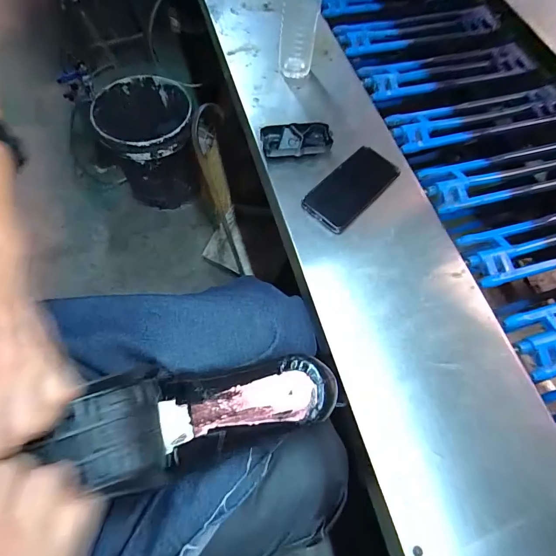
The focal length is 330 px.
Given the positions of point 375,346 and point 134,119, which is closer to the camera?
point 375,346

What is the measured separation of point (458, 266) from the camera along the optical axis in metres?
0.490

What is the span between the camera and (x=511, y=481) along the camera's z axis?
0.377 m

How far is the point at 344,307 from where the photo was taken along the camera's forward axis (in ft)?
1.474

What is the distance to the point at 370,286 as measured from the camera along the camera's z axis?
18.24 inches

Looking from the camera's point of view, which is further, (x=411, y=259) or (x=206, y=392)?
(x=411, y=259)

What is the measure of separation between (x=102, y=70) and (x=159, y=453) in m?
1.683

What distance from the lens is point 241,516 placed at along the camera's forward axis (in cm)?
31.5

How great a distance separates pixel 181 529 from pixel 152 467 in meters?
0.091

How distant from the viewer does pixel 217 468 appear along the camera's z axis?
330mm

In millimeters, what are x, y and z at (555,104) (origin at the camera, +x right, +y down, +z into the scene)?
(598, -373, 718)

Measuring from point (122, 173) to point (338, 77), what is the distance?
1.021m

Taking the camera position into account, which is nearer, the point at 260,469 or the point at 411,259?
the point at 260,469

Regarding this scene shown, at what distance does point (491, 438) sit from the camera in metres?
0.394

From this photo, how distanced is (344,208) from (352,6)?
0.637 m

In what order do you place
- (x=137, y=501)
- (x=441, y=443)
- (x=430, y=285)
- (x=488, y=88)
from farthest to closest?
(x=488, y=88), (x=430, y=285), (x=441, y=443), (x=137, y=501)

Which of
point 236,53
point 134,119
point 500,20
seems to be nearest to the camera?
point 236,53

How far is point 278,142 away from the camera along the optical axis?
0.551 metres

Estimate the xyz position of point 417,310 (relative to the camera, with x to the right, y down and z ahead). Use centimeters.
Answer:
(19.0, 4.4, 45.4)

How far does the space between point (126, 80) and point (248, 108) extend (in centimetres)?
80.7

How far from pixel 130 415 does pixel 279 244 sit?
3.514ft

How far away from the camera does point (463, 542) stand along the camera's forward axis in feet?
1.147

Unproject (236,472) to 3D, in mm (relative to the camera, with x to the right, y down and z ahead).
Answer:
(-41, 191, 327)
